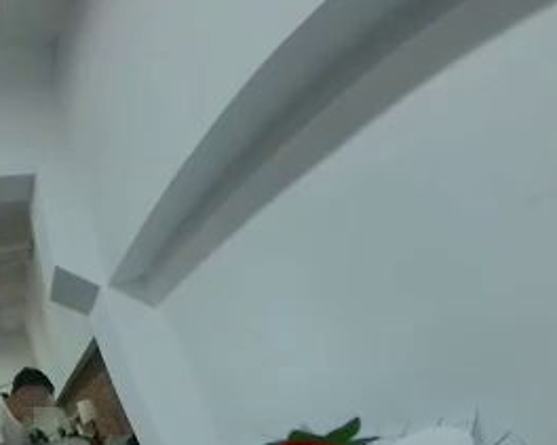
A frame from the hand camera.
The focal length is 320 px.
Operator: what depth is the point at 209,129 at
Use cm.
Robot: 72.3 centimeters
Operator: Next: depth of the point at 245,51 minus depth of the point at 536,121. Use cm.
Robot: 21.2 centimeters
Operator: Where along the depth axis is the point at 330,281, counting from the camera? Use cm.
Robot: 70.4 centimeters
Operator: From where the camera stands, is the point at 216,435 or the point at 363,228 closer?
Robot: the point at 363,228
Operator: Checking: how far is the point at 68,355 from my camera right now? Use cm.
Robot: 247.6 centimeters
